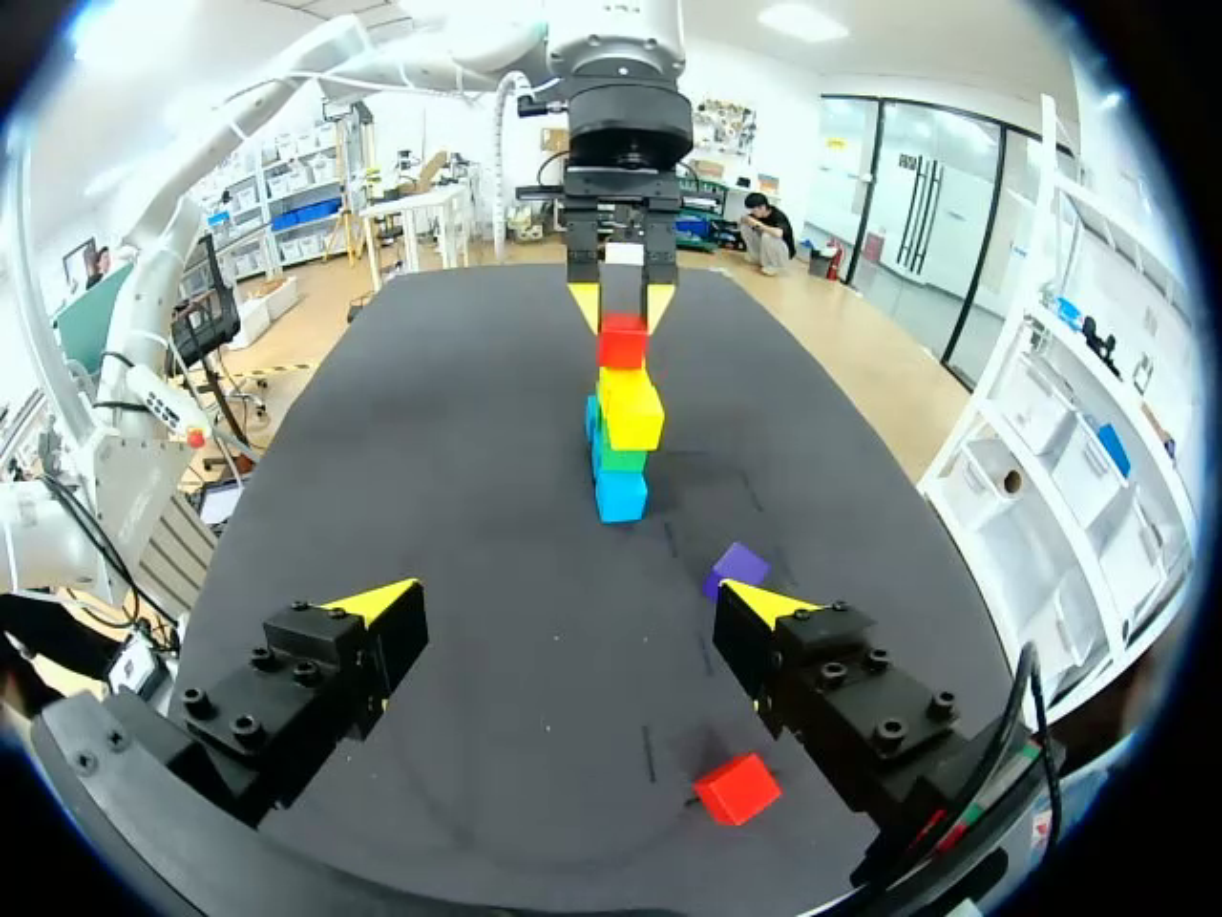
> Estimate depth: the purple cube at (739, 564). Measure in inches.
9.1
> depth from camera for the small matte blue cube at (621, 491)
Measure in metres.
0.276
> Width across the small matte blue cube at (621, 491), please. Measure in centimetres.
3.5
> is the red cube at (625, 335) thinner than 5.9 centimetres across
yes
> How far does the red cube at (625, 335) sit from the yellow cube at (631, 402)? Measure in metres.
0.047
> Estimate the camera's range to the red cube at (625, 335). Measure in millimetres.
262
